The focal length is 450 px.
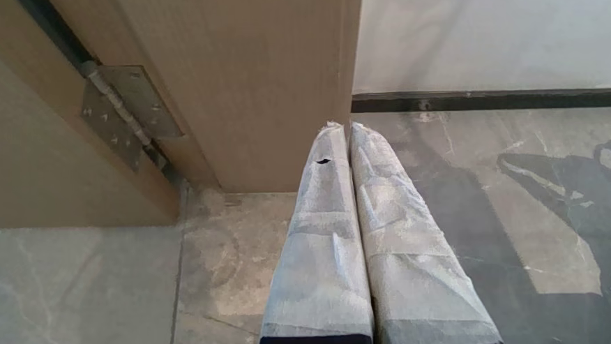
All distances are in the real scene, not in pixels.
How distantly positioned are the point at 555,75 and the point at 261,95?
517 millimetres

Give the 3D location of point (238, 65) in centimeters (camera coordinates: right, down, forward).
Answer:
(-6.3, -10.0, 42.3)

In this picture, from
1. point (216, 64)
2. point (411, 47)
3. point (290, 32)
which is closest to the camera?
point (290, 32)

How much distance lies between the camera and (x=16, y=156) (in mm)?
467

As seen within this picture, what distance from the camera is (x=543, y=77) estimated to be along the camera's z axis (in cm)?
72.6

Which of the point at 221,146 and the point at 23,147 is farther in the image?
the point at 221,146

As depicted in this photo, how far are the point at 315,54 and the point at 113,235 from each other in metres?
0.47

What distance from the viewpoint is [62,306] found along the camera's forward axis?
670mm

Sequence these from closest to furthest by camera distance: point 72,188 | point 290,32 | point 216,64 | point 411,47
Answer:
point 290,32 < point 216,64 < point 72,188 < point 411,47

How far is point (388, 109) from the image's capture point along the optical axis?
79.3cm

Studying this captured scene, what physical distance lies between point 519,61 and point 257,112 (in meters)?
0.43

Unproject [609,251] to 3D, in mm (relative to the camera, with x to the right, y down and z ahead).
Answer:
(466, 122, 695)

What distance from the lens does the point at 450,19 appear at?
59.6cm

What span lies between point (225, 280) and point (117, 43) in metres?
0.40

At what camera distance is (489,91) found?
76.6 centimetres

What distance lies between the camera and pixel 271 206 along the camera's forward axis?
2.411 ft

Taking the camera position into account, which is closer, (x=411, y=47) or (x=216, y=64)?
(x=216, y=64)

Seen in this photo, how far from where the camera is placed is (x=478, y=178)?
74.6 centimetres

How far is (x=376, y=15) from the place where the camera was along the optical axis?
588mm

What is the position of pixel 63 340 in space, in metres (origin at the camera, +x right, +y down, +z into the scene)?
(-0.346, 0.241, 0.653)

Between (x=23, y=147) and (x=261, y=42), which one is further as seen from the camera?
(x=23, y=147)

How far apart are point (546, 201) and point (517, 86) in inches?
7.61

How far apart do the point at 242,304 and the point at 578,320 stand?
48.8 centimetres
